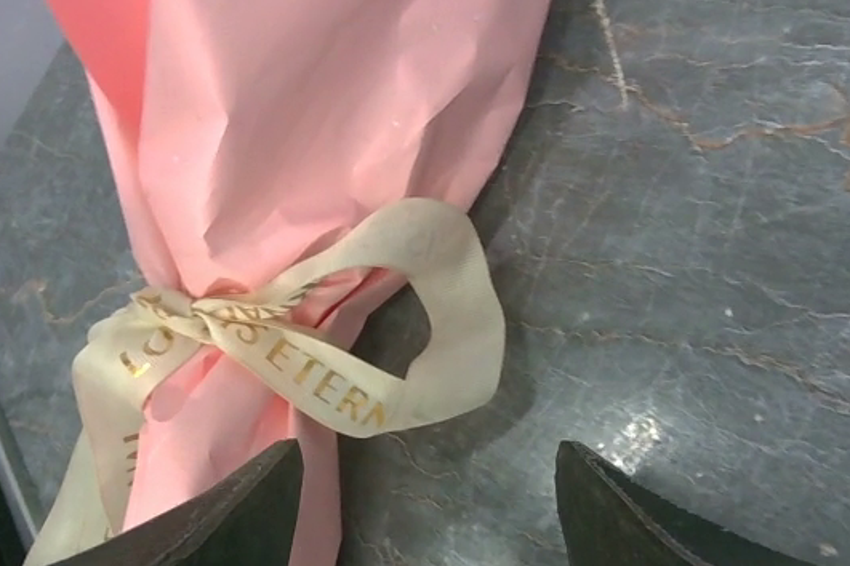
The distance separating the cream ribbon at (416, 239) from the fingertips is 6.2 centimeters.
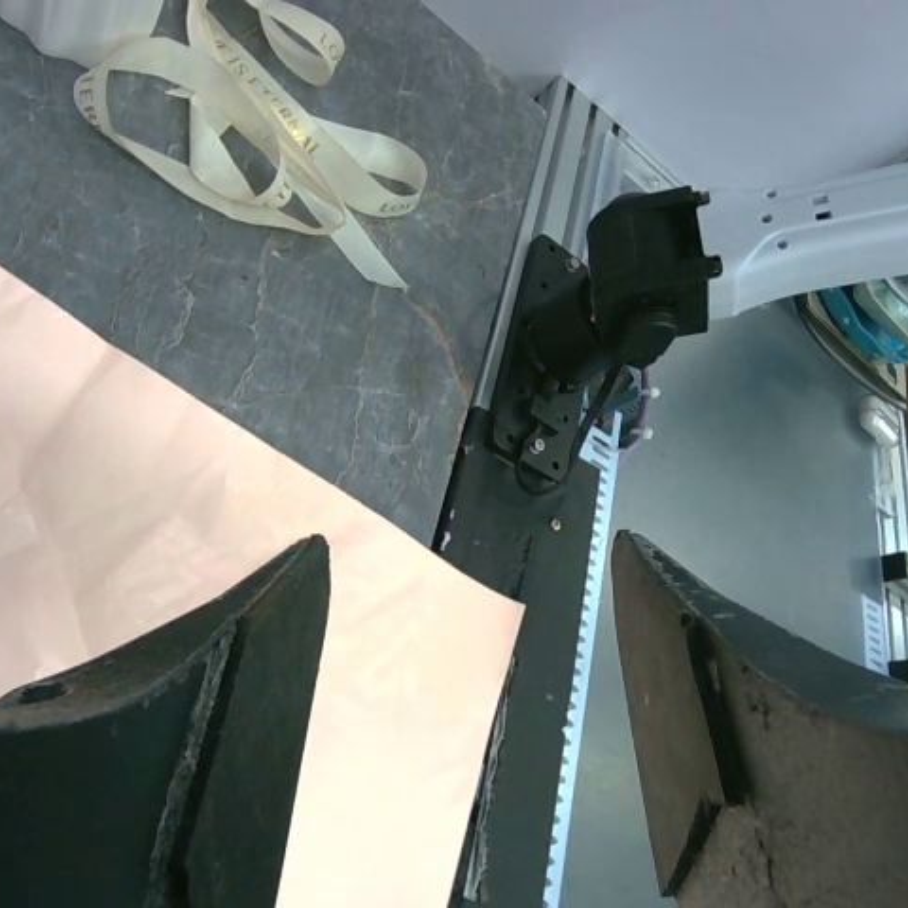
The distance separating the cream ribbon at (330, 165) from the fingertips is 39.6 centimeters.
